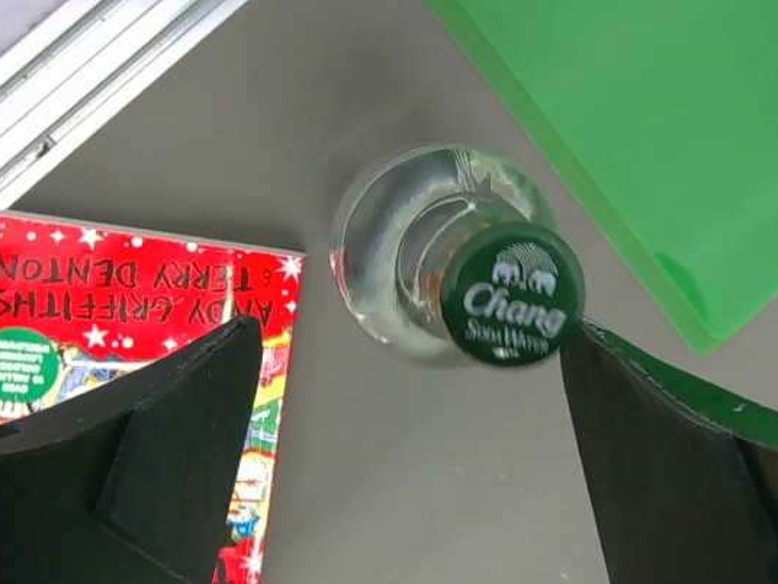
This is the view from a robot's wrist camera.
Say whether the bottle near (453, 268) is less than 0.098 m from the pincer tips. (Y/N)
Y
